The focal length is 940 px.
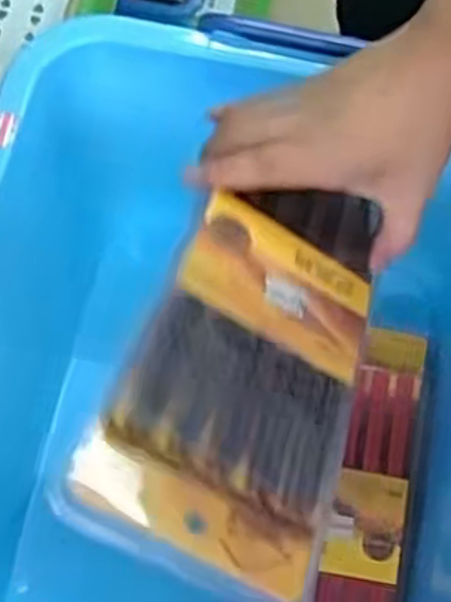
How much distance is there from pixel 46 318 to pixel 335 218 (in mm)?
358

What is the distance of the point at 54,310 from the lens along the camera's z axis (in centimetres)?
81.4

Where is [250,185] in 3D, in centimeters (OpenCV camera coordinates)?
(1.4, -6.2, 50.5)

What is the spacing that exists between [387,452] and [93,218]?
319mm

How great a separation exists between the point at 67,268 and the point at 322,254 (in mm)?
352

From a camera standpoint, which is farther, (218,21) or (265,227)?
(218,21)

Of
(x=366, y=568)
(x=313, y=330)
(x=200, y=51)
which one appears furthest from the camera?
(x=366, y=568)

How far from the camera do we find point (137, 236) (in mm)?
827

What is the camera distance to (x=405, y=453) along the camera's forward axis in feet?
2.612

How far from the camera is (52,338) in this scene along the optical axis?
815 mm

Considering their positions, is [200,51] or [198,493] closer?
[198,493]

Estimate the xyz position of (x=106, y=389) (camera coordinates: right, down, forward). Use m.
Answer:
(-0.101, 0.075, 0.819)

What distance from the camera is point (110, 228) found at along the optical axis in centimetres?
81.9

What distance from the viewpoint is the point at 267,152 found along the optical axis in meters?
0.501

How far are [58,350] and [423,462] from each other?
1.069ft

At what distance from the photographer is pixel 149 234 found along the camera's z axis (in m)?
0.830

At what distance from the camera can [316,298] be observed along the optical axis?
493 millimetres

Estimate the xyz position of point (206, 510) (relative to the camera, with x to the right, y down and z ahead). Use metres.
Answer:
(-0.008, 0.090, 0.410)

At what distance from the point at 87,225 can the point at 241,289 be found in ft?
1.206

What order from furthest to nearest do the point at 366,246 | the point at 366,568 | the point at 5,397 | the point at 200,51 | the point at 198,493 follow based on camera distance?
the point at 5,397
the point at 366,568
the point at 200,51
the point at 366,246
the point at 198,493

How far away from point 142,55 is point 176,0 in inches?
17.87

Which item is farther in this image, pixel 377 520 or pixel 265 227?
pixel 377 520

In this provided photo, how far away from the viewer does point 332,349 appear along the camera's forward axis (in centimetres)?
47.8
